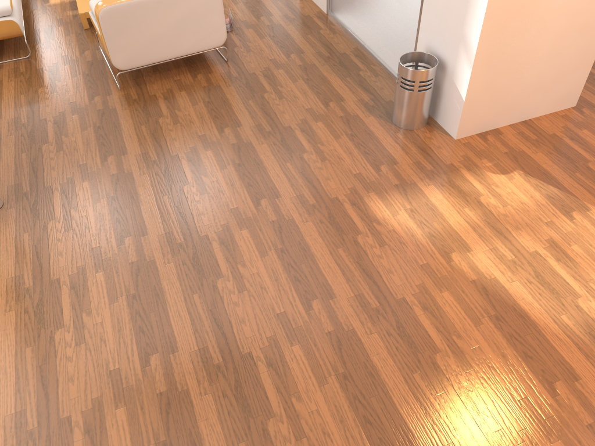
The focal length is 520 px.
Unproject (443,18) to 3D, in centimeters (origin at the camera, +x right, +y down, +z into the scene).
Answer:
(90, -127, 320)

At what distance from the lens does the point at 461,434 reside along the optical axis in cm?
208

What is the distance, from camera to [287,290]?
261cm

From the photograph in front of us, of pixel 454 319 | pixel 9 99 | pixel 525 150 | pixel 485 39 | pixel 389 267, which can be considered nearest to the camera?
pixel 454 319

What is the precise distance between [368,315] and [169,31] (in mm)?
2642

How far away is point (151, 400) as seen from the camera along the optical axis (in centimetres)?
222

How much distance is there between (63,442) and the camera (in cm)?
210

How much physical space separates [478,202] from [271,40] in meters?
2.46

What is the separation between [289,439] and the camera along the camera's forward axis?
208 centimetres

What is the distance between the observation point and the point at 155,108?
381cm

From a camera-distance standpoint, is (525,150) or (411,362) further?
(525,150)

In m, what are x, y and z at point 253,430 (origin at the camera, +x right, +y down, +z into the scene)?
(-0.18, 0.85, 2.12)

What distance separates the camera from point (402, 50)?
3.80 meters

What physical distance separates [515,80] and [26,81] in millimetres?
3675

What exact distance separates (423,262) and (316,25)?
2856 mm

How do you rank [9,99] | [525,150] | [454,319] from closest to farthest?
[454,319], [525,150], [9,99]

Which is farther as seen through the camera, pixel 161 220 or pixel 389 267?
pixel 161 220

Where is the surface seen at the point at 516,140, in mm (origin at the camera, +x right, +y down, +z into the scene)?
(1451, -545, 3417)

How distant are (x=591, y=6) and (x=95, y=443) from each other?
3.54 m

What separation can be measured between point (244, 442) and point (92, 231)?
154 centimetres

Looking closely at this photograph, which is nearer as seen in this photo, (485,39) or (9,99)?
(485,39)

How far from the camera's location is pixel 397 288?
2.60m

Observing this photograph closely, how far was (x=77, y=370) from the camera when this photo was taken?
7.64 feet
